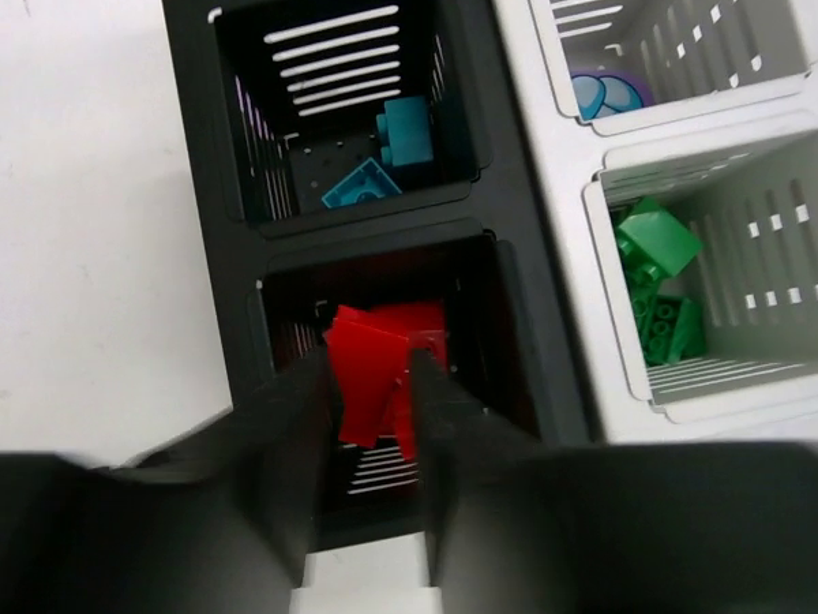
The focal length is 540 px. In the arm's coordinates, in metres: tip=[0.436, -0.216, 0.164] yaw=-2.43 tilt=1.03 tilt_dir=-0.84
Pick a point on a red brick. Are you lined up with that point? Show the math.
Red brick: pixel (364, 354)
Going straight down, the gripper lands at: (364, 359)
Offset right in the picture ≈ 0.001 m
Offset up in the picture ≈ 0.001 m
Picture right, in the arm's axes = (cos(yaw), sin(yaw)) = (cos(-2.43), sin(-2.43)) = (-0.757, -0.653)
Picture up, in the arm's axes = (-sin(yaw), cos(yaw)) = (0.653, -0.757)
Move = offset right * picture right + offset up * picture up = 0.001 * (-0.757, -0.653) + 0.001 * (0.653, -0.757) = (0.000, -0.001) m
New position = tip + move = (0.436, -0.216) + (0.000, -0.001) = (0.436, -0.217) m
Distance to move = sqrt(0.000^2 + (-0.001)^2) = 0.001 m
Lined up (within 0.02 m)? 0.001 < 0.02, so yes
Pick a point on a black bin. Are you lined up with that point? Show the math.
Black bin: pixel (356, 224)
Going straight down, the gripper lands at: (364, 359)
Offset right in the picture ≈ -0.003 m
Offset up in the picture ≈ 0.042 m
Picture right, in the arm's axes = (cos(yaw), sin(yaw)) = (cos(-2.43), sin(-2.43)) = (-0.757, -0.653)
Picture up, in the arm's axes = (-sin(yaw), cos(yaw)) = (0.653, -0.757)
Move = offset right * picture right + offset up * picture up = -0.003 * (-0.757, -0.653) + 0.042 * (0.653, -0.757) = (0.030, -0.030) m
New position = tip + move = (0.436, -0.216) + (0.030, -0.030) = (0.466, -0.246) m
Distance to move = sqrt(0.030^2 + (-0.030)^2) = 0.042 m
Lined up (within 0.02 m)? 0.042 >= 0.02, so no
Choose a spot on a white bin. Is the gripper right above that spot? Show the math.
White bin: pixel (559, 171)
Going straight down, the gripper lands at: (364, 359)
Offset right in the picture ≈ 0.061 m
Offset up in the picture ≈ 0.058 m
Picture right, in the arm's axes = (cos(yaw), sin(yaw)) = (cos(-2.43), sin(-2.43)) = (-0.757, -0.653)
Picture up, in the arm's axes = (-sin(yaw), cos(yaw)) = (0.653, -0.757)
Move = offset right * picture right + offset up * picture up = 0.061 * (-0.757, -0.653) + 0.058 * (0.653, -0.757) = (-0.008, -0.084) m
New position = tip + move = (0.436, -0.216) + (-0.008, -0.084) = (0.428, -0.300) m
Distance to move = sqrt((-0.008)^2 + (-0.084)^2) = 0.084 m
Lined up (within 0.02 m)? 0.084 >= 0.02, so no
